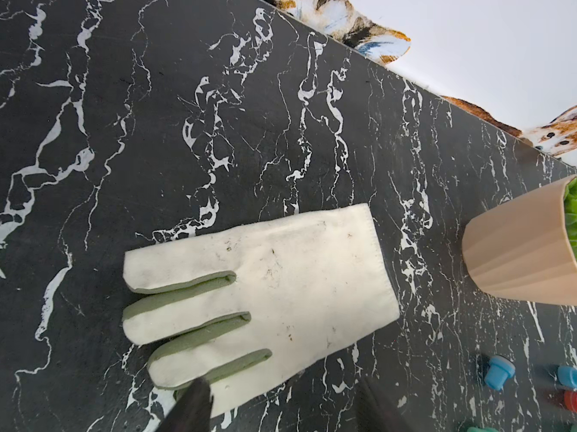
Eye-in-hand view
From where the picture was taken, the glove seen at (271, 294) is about 26.3cm away.
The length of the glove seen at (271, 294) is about 25.4cm.
